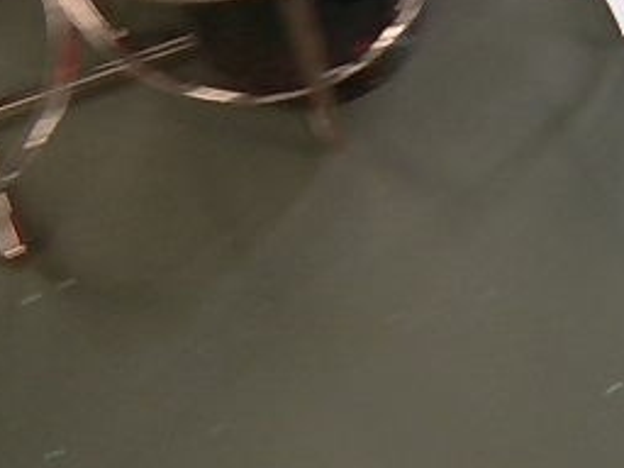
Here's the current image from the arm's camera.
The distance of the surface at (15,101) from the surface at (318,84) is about 10 centimeters.
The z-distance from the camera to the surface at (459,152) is 31 centimeters.
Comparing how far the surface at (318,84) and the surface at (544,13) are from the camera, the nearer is the surface at (318,84).
